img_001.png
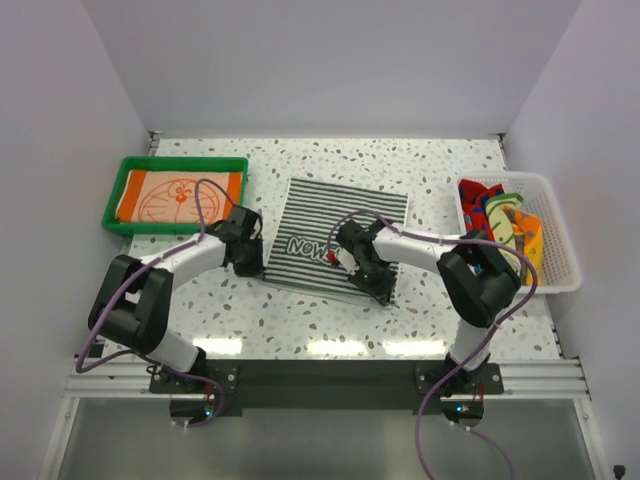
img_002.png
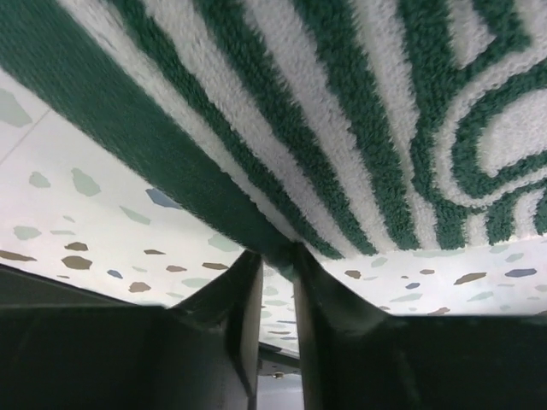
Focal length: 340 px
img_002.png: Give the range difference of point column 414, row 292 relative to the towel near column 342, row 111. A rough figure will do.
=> Depth difference is 12 centimeters.
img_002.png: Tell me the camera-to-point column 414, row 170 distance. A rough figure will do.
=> Point column 414, row 170 sits about 11 centimeters away.
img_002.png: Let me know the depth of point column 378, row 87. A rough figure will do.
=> Maybe 8 centimeters.
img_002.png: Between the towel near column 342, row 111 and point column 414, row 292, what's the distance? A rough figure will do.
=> Estimated: 16 centimeters.
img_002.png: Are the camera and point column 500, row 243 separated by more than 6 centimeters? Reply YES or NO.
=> YES
